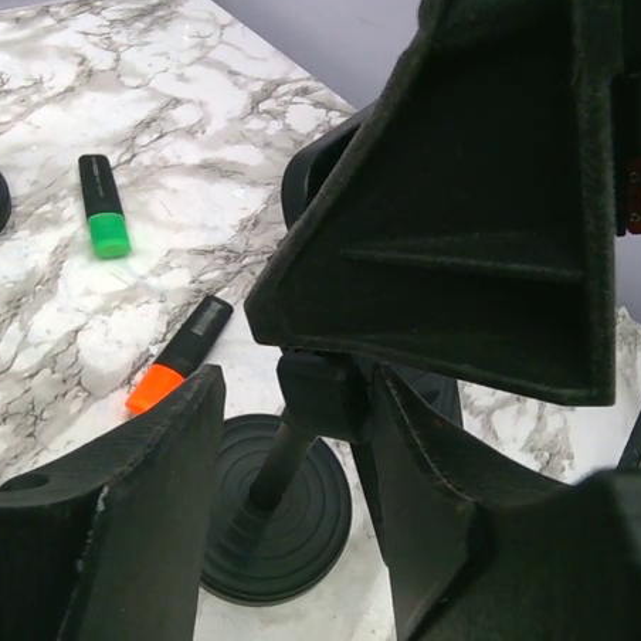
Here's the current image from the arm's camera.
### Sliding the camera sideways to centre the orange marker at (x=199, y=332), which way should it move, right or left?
Left.

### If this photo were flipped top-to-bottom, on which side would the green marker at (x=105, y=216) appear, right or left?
Left.

